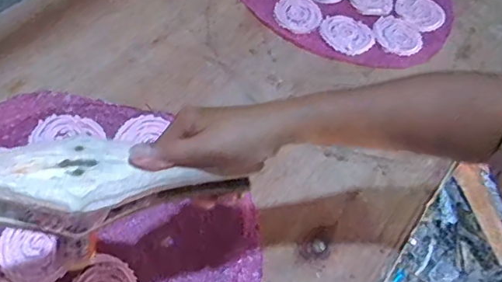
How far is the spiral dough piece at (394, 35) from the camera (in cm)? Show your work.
Opposite edges: (374, 35), (422, 35)
True size ≈ 7.6 cm
Size in pixels = 422 - 374 = 48 px
Focal length ≈ 480 px
Depth = focal length × true size / size in pixels = 480 × 7.6 / 48 = 76.0 cm
